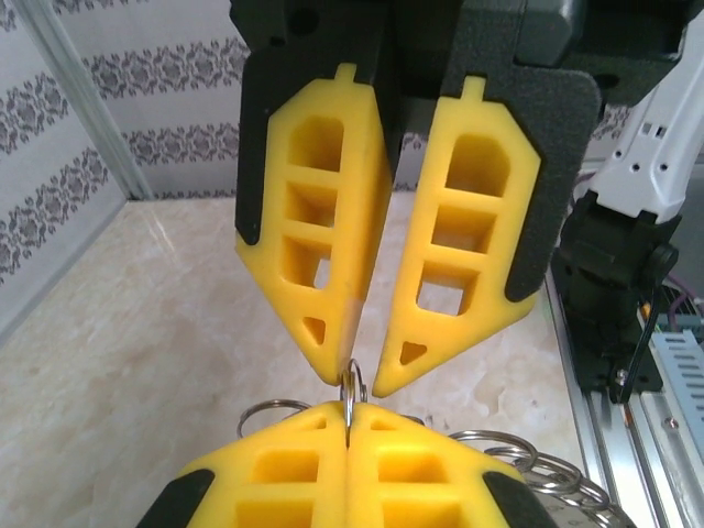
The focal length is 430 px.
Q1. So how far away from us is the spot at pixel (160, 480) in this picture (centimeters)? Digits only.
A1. 41.1

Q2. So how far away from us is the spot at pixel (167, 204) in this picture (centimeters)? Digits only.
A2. 79.3

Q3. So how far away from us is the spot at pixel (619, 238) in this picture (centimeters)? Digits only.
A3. 36.3

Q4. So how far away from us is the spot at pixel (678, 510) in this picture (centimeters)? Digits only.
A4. 32.7

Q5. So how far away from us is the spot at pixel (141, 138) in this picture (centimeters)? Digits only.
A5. 80.4

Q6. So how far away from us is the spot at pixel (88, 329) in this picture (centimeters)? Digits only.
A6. 57.9

